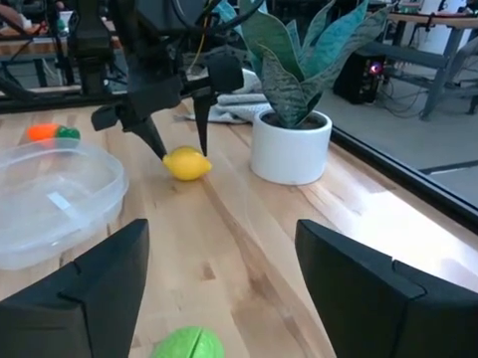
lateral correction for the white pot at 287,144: right
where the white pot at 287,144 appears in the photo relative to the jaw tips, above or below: above
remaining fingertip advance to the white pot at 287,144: 28.1 centimetres
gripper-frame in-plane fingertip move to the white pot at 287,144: right: 9.3 centimetres; down: 4.4 centimetres
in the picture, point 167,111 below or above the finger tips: above
